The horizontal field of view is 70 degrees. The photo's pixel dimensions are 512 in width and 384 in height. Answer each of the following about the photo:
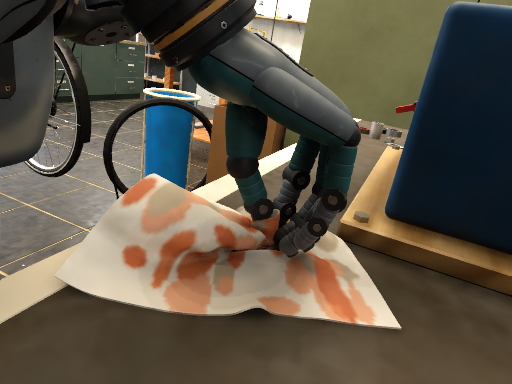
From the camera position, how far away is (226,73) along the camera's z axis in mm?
181

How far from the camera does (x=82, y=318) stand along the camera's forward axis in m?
0.18

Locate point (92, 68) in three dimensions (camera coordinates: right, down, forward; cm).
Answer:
(-230.5, -174.1, 514.0)

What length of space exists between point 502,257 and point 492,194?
0.05 meters

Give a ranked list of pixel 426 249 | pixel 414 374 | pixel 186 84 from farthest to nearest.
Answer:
pixel 186 84 → pixel 426 249 → pixel 414 374

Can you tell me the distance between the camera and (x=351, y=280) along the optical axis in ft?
0.80

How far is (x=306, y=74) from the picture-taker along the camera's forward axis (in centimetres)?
20.4

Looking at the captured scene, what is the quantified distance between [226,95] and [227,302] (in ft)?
0.37

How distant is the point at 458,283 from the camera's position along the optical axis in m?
0.27

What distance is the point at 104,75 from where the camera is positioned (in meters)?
5.36

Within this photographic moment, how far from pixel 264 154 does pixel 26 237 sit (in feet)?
4.18

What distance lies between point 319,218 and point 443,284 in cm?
11.8

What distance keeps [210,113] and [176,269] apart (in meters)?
5.96

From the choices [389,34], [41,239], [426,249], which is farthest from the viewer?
[41,239]

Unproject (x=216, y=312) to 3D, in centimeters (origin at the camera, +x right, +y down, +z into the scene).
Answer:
(-2.1, 6.5, 19.6)

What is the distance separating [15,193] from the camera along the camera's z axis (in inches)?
88.72

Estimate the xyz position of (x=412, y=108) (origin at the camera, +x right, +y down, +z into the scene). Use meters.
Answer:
(0.215, -0.115, 0.500)

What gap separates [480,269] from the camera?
264 millimetres

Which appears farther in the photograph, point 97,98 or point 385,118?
point 97,98

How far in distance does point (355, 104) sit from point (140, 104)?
1.18m

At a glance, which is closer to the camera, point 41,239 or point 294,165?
point 294,165

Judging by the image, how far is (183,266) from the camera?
0.758ft

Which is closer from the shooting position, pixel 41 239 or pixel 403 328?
pixel 403 328
